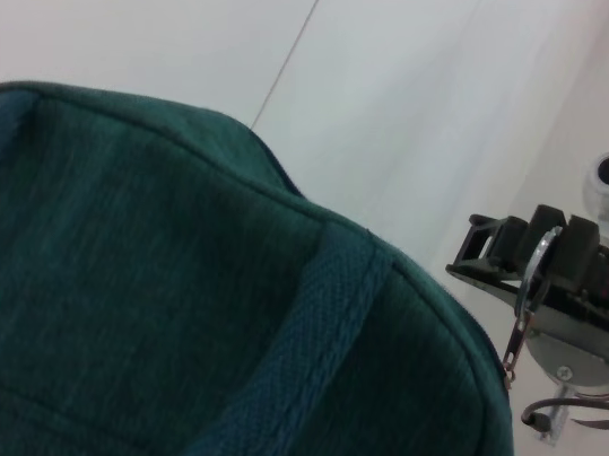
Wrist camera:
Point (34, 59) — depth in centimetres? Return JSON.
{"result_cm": 47.9}
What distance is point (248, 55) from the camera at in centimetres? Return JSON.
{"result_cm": 66.2}
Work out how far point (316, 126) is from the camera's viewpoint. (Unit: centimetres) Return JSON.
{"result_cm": 81.3}
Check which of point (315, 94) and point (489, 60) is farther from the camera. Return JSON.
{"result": "point (489, 60)"}
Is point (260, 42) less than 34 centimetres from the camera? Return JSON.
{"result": false}
